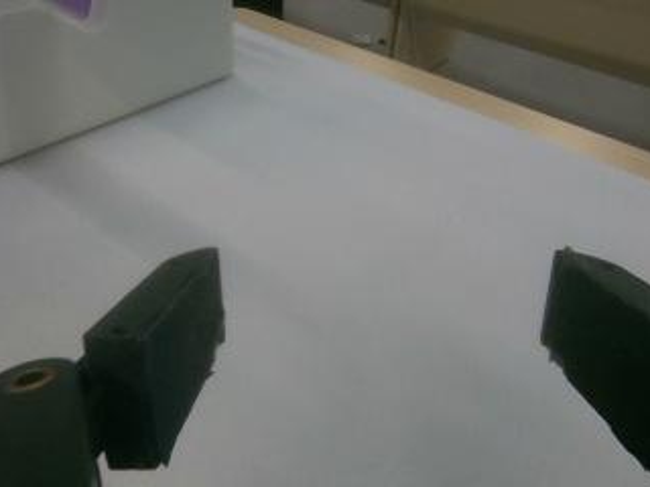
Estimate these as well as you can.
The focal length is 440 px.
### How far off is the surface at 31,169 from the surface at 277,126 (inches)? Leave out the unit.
7

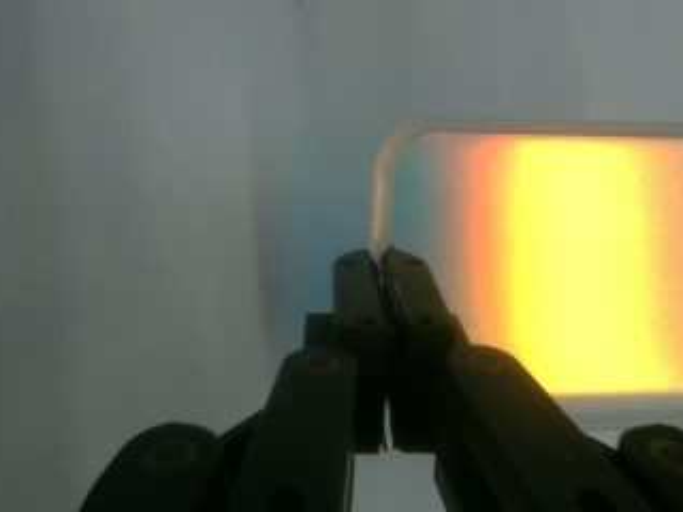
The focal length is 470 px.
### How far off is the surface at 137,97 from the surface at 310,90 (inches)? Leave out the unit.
2

